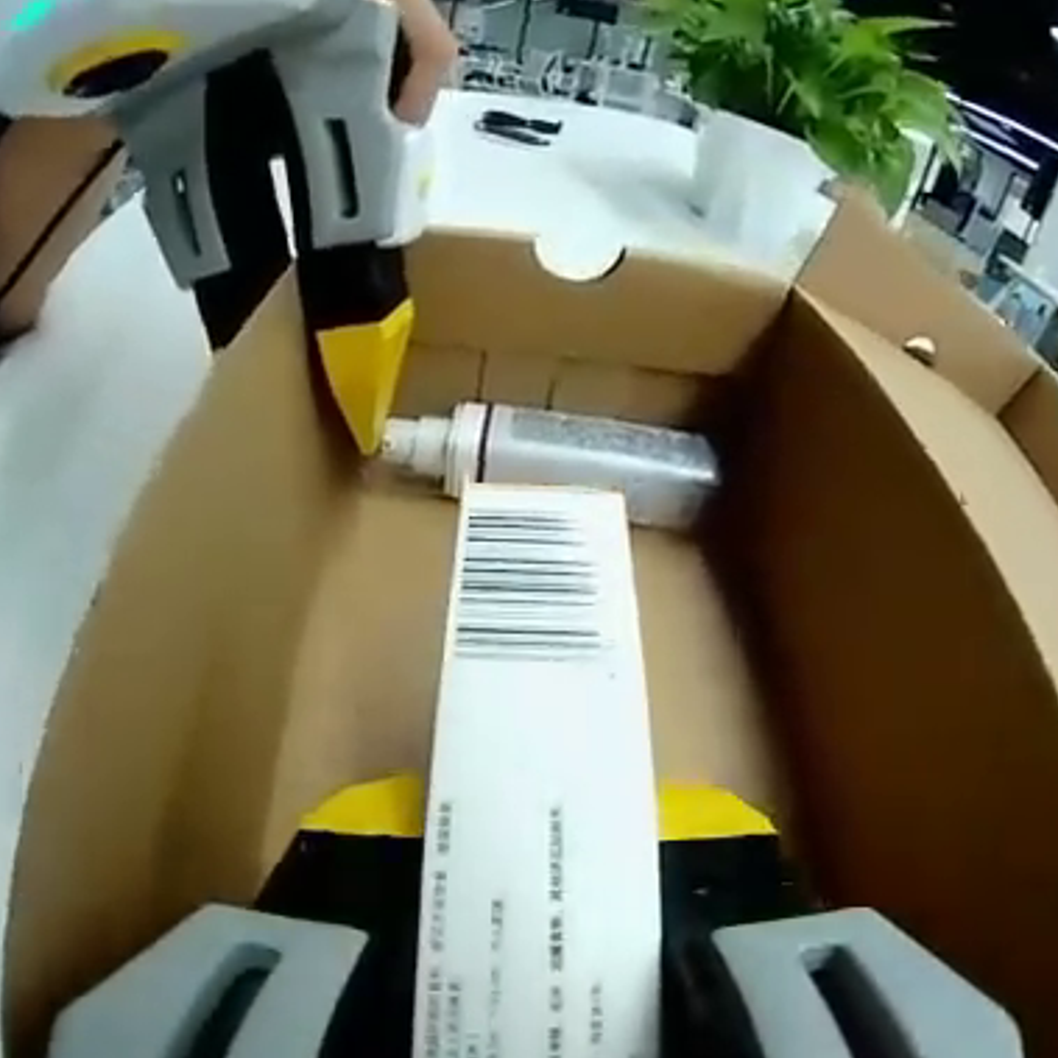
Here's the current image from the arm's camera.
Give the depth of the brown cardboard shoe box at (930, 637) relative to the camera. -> about 10.8cm
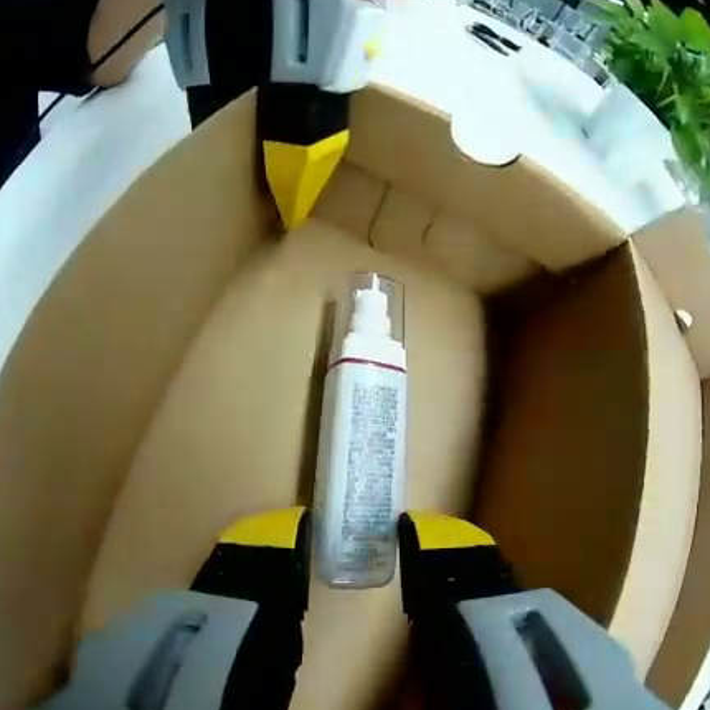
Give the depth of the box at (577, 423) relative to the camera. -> about 11.1cm
